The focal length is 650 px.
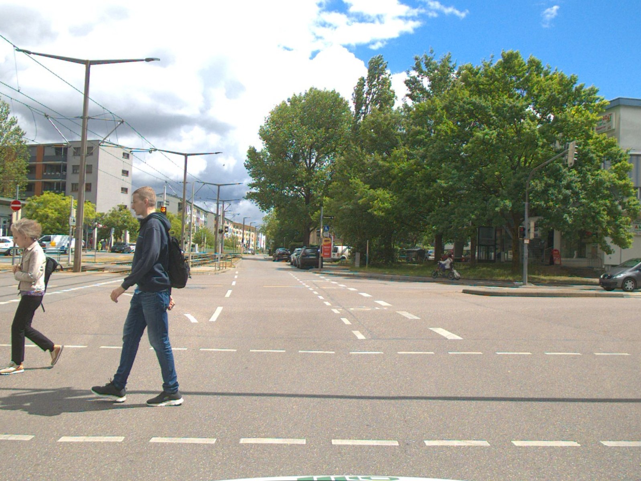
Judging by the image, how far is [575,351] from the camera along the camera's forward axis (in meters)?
9.22

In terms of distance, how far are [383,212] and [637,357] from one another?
108 ft

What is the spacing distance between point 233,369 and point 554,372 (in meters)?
3.82

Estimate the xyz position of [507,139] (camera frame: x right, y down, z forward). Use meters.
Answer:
(10.88, -5.59, 37.64)

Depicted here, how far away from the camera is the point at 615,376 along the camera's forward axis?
7542 millimetres

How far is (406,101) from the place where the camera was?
52.8m

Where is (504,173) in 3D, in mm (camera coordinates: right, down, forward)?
(9726, -3350, 34255)

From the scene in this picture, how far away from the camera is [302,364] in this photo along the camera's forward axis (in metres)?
7.94

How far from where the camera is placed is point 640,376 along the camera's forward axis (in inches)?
298

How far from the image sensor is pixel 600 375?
24.8 ft

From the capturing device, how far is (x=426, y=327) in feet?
38.5

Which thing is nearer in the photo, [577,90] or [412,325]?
[412,325]

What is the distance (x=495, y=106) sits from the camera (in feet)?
119

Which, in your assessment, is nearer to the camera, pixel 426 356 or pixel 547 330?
pixel 426 356

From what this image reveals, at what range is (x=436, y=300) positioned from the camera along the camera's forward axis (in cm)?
1813

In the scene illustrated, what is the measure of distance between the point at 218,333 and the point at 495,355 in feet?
14.5

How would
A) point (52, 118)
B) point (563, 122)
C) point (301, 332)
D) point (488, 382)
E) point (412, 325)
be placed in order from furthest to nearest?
point (563, 122)
point (52, 118)
point (412, 325)
point (301, 332)
point (488, 382)

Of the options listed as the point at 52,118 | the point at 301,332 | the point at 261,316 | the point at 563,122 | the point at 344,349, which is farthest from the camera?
the point at 563,122

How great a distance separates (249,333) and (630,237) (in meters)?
37.2

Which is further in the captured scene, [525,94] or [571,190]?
[525,94]

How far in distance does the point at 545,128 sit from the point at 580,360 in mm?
27110

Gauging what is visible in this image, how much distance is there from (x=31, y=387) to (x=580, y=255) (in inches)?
1818

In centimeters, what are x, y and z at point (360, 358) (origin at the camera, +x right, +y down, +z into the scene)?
(53, 149, 856)
